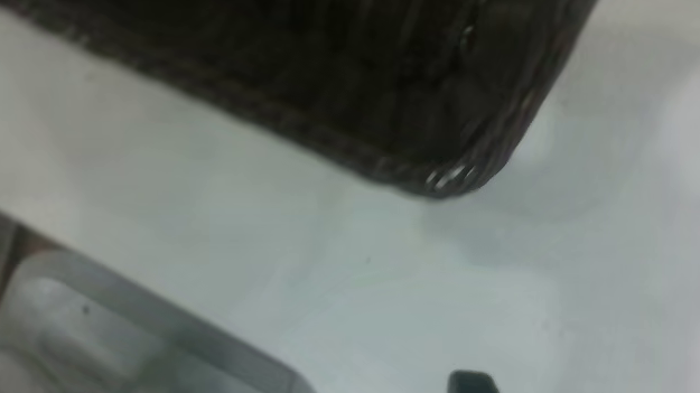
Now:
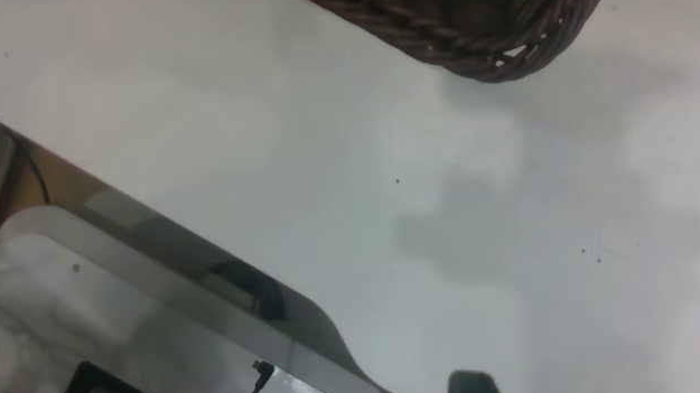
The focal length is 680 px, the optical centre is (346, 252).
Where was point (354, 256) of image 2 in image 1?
[331, 327]
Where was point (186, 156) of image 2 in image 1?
[174, 236]
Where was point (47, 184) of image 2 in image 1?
hidden
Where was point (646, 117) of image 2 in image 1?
[597, 200]
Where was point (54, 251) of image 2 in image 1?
[64, 293]
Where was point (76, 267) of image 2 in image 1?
[86, 308]
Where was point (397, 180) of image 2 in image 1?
[368, 258]
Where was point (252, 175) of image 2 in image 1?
[235, 253]
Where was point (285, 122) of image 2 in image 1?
[263, 205]
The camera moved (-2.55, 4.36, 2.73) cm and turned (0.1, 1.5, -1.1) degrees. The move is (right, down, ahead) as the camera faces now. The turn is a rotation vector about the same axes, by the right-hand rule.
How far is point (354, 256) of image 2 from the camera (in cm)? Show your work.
In image 1: (331, 327)
Lens distortion: small
Without the rotation = (331, 327) rotated by (-0.1, -1.5, 1.1) degrees = (312, 328)
Parallax in y = 328 − 256 = 72 px
Pixels from centre = 328 − 252 = 76 px
Depth = (focal length × move down − pixels from centre × move ahead) / parallax = (680 × 4.36 − 76 × 2.73) / 72 = (2964.8 − 207.48) / 72 = 2757.32 / 72 = 38.3 cm
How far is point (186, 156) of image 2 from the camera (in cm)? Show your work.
In image 1: (174, 236)
Lens distortion: small
Without the rotation = (174, 236) rotated by (-0.1, -1.5, 1.1) degrees = (155, 234)
Parallax in y = 234 − 156 = 78 px
Pixels from centre = 234 − 252 = -18 px
Depth = (focal length × move down − pixels from centre × move ahead) / parallax = (680 × 4.36 − (-18) × 2.73) / 78 = (2964.8 − (-49.14)) / 78 = 3013.94 / 78 = 38.6 cm
